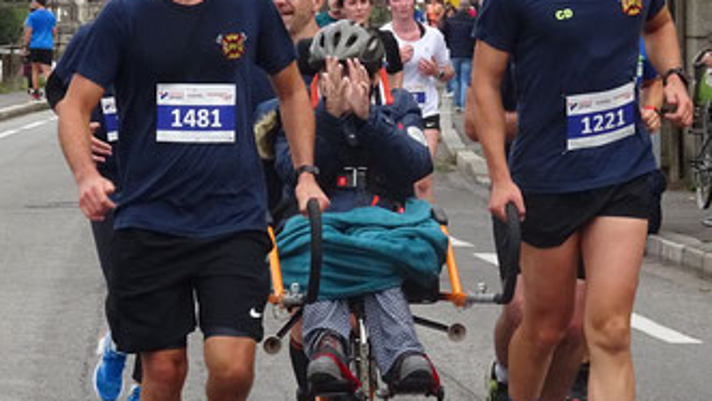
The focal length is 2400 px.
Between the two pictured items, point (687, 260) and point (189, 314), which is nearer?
point (189, 314)

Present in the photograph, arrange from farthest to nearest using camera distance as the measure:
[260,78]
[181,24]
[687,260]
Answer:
[687,260]
[260,78]
[181,24]

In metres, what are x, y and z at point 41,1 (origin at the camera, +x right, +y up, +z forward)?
(-5.54, 3.52, 42.36)

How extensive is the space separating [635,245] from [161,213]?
54.7 inches

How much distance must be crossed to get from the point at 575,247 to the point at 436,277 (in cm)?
67

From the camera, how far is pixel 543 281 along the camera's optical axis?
7208 millimetres

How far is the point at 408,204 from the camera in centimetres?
781

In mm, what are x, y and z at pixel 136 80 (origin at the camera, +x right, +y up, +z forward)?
(-628, 343, 6857)

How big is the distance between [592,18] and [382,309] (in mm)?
1194

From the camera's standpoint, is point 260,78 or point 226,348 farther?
point 260,78

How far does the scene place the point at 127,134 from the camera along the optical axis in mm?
6925

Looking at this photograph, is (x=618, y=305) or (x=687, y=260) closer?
(x=618, y=305)

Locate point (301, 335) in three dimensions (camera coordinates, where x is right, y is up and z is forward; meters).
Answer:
(-0.18, -0.45, 8.07)

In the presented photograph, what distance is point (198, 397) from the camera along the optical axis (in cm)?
1008

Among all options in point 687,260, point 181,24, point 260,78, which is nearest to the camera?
point 181,24

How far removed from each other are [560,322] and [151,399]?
1.26 metres

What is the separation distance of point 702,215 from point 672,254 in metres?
2.60

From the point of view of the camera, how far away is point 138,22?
22.4 feet

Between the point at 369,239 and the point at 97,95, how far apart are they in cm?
116

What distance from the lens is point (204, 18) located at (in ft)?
22.5

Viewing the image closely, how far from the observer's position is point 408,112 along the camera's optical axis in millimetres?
7954

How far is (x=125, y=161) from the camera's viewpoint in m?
6.96

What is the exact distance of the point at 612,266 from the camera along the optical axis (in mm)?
6970
